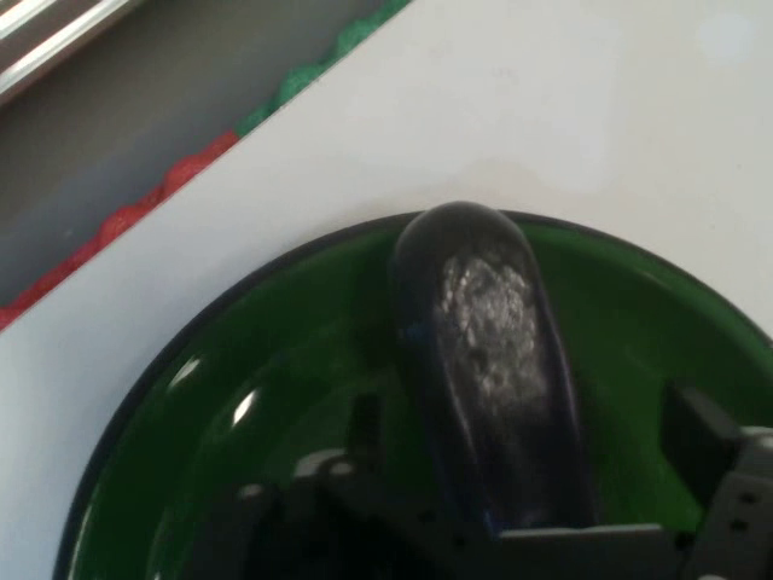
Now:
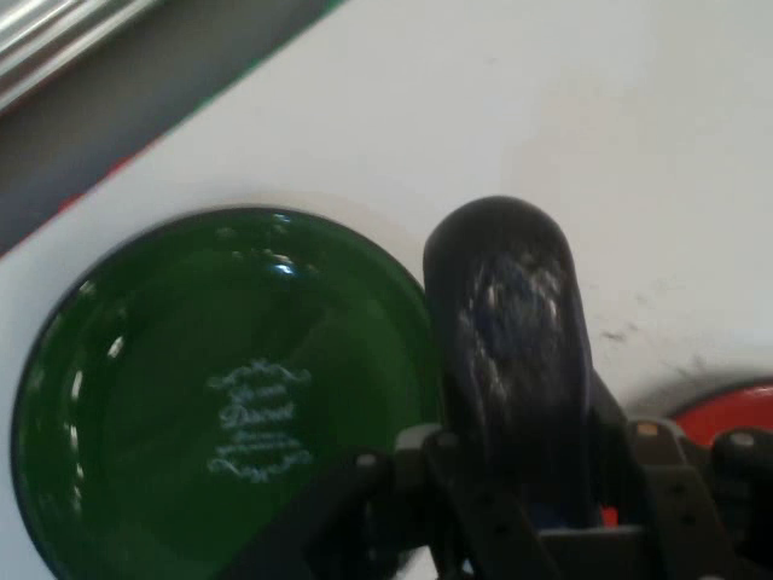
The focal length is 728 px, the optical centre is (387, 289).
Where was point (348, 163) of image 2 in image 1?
[598, 138]
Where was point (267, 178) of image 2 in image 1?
[468, 165]
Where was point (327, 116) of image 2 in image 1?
[558, 64]
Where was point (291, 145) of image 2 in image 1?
[503, 112]
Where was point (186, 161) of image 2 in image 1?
[335, 142]
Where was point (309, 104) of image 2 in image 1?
[527, 46]
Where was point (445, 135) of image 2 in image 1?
[752, 89]
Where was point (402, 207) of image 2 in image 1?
[696, 207]
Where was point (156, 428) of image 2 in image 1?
out of view
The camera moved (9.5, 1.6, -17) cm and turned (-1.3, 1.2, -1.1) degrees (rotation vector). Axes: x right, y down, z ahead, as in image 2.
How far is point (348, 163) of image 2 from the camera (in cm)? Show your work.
Match in image 1: (598, 138)
Lens distortion: small
Without the rotation = (598, 138) rotated by (1.3, -1.2, 1.1) degrees = (586, 126)
Shift in x = 586 − 348 = 238 px
Pixels from centre = 586 − 387 = 199 px
Depth = (focal length × move right − pixels from centre × move ahead) ÷ shift = (728 × 9.5 − 199 × (-17)) ÷ 238 = (6916 − (-3383)) ÷ 238 = 10299 ÷ 238 = 43.3 cm
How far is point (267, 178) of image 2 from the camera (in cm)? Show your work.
Match in image 1: (468, 165)
Lens distortion: small
Without the rotation = (468, 165) rotated by (1.3, -1.2, 1.1) degrees = (455, 150)
Shift in x = 455 − 267 = 188 px
Pixels from centre = 455 − 387 = 68 px
Depth = (focal length × move right − pixels from centre × move ahead) ÷ shift = (728 × 9.5 − 68 × (-17)) ÷ 188 = (6916 − (-1156)) ÷ 188 = 8072 ÷ 188 = 42.9 cm
